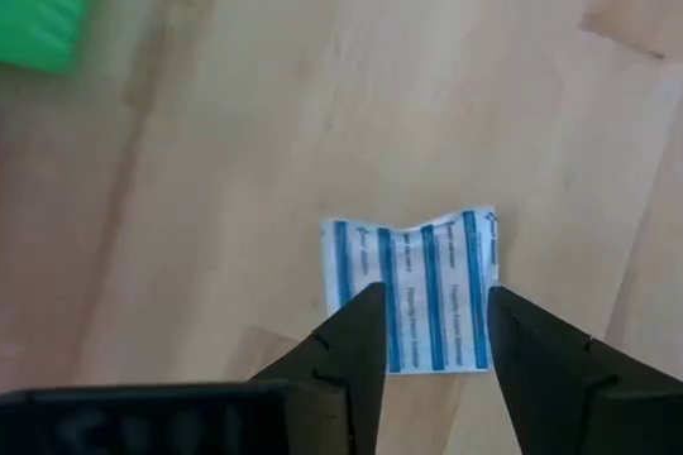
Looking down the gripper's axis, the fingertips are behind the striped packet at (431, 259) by 41 millimeters.
